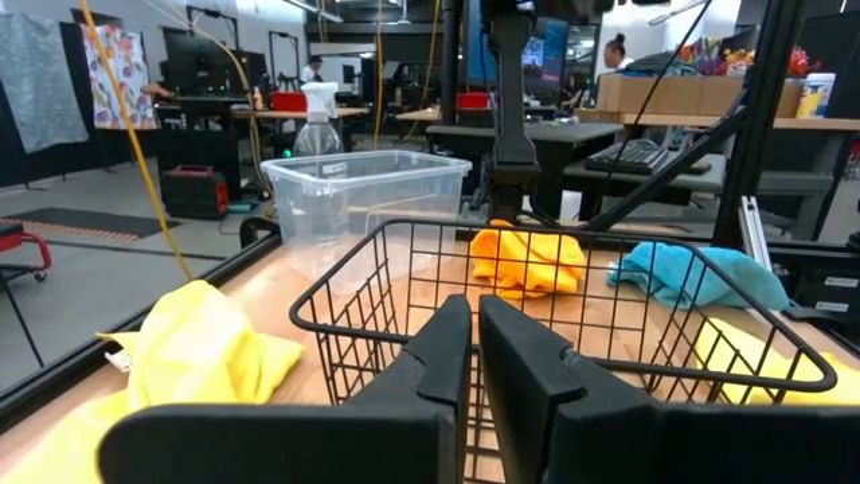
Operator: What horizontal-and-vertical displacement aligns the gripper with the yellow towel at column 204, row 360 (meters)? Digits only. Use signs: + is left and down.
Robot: (0.195, 0.150)
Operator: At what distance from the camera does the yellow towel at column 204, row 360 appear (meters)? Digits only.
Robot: 0.348
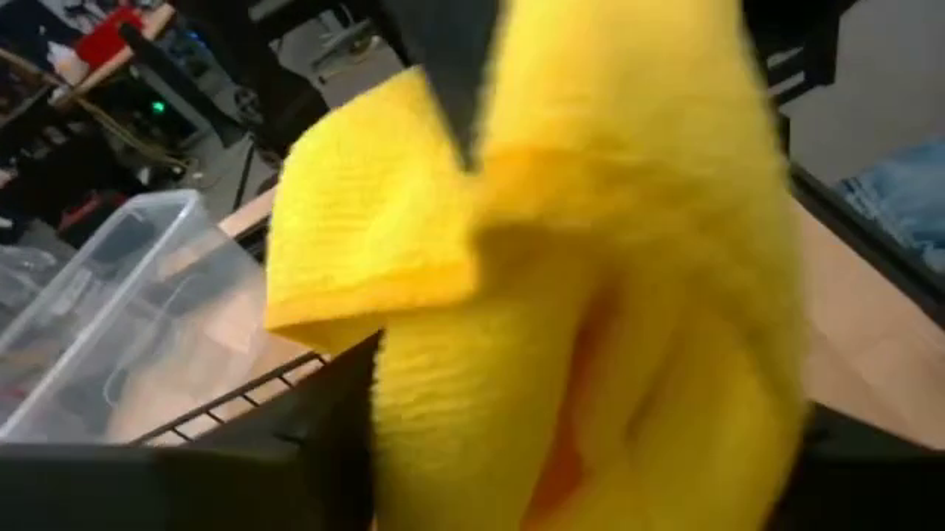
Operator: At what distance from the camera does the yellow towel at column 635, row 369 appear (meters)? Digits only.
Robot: 0.072
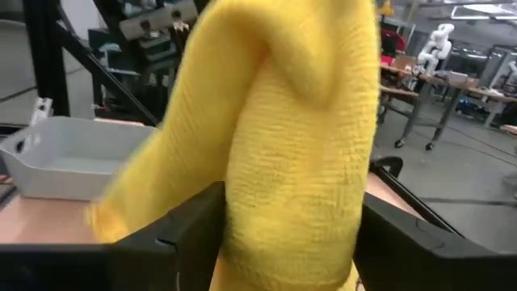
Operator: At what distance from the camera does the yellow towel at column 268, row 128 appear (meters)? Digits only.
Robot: 0.084
